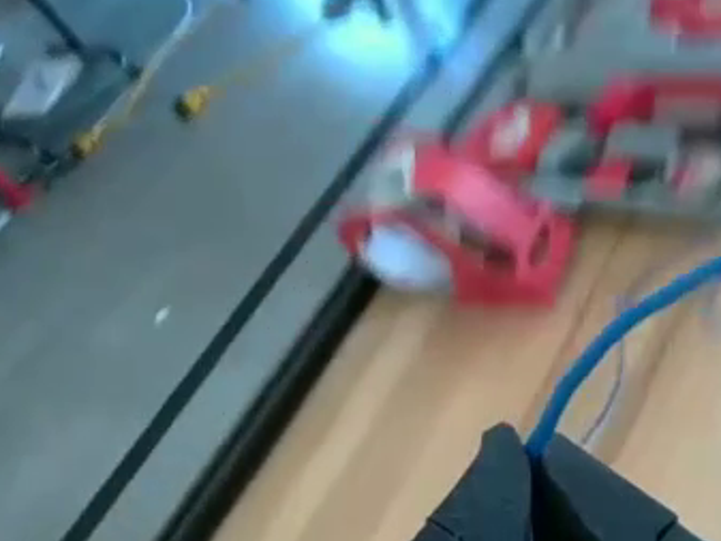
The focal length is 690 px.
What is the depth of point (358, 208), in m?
0.398
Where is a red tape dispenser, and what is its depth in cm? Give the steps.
Pixel: (452, 234)
Edges: (370, 192), (556, 285)
Size in the image = sqrt((556 - 370)**2 + (285 - 192)**2) = 208 px
Real size ~ 11.8 cm
Depth = focal length * real size / size in the image = 690 * 11.8 / 208 = 39.1 cm
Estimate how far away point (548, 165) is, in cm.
44.9
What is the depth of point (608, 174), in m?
0.427
